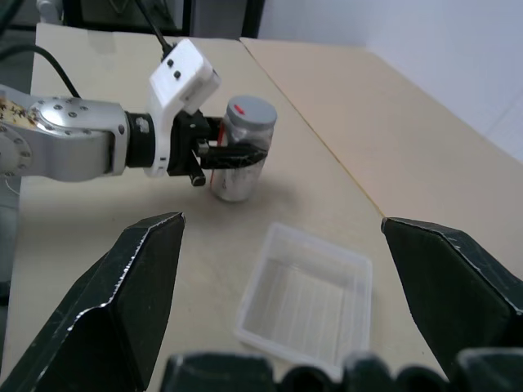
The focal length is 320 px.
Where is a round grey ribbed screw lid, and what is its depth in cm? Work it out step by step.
Location: (253, 113)
Edge pixels: (227, 107), (275, 119)
Span in the image = sqrt((275 - 227)^2 + (119 - 107)^2) = 49 px
Physical span ≈ 4.8 cm
Distance from the camera = focal length * physical span / span in the image = 320 * 4.8 / 49 = 31.3 cm
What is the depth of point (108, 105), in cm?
26.7
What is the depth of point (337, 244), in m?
0.37
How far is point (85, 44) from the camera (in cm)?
56.4
